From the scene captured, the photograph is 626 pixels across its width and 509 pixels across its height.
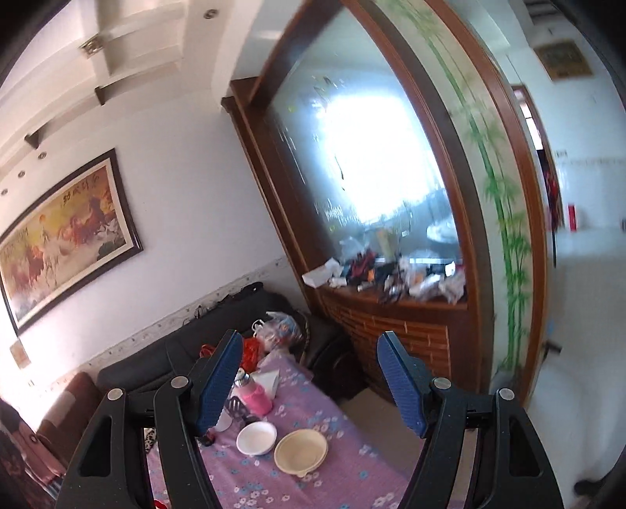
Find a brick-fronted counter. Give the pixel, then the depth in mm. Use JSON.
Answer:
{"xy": [422, 340], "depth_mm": 944}

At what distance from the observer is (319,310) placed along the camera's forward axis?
1.923 metres

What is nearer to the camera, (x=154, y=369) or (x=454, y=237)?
(x=454, y=237)

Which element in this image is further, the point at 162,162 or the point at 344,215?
the point at 162,162

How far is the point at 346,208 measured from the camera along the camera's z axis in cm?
132.8

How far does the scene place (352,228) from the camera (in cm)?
137.2

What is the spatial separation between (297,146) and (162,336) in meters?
1.832

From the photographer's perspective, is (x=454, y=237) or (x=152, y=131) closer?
(x=454, y=237)

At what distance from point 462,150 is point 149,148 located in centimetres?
226.6

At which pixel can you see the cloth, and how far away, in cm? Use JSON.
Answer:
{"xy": [352, 470], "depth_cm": 42.4}

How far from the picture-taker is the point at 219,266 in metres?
1.961

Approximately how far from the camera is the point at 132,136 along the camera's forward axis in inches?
58.54

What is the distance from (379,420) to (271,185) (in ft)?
5.848

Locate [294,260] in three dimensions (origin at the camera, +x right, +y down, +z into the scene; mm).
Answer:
(-121, -75, 1982)

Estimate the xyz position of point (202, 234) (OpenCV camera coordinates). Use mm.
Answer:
(-901, -299, 1879)

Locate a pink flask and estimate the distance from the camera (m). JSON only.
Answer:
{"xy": [254, 395], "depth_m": 0.710}

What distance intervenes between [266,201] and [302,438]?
5.549 feet

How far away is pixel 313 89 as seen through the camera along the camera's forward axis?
102.3 cm

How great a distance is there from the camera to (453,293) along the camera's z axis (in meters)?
0.763

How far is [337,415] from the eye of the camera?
2.056ft
